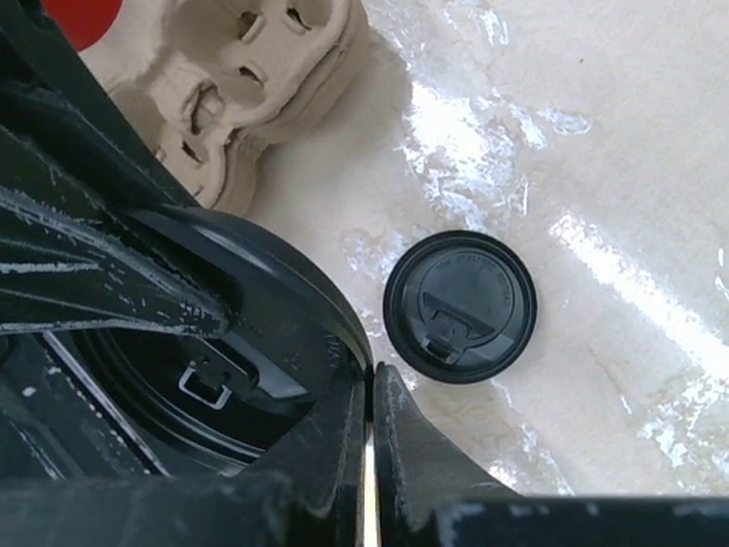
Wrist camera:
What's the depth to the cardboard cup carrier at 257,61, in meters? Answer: about 0.384 m
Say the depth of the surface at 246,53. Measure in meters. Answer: about 0.386 m
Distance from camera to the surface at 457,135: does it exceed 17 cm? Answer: yes
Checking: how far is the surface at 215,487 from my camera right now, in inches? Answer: about 1.3 in
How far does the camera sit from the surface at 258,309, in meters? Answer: about 0.156 m
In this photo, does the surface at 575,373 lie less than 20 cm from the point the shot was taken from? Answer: no
